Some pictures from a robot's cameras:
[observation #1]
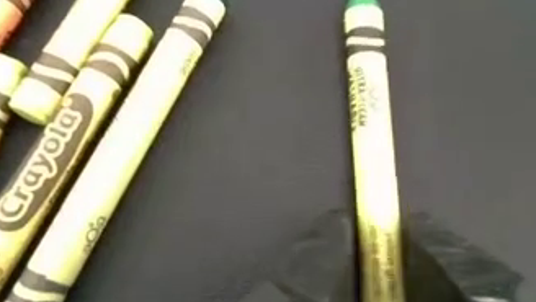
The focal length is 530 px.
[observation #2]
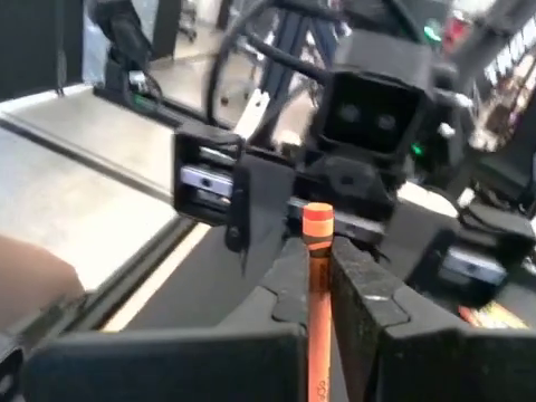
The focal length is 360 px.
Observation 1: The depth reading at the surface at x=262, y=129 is 11.7 cm.
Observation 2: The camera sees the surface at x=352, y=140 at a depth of 18.0 cm.
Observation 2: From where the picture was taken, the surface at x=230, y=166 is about 19.5 cm away.
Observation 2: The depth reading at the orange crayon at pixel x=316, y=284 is 10.6 cm.
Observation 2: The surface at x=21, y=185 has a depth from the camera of 153.8 cm.
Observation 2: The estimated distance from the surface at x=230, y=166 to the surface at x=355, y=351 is 13.2 cm.
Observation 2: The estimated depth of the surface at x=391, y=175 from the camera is 17.9 cm.
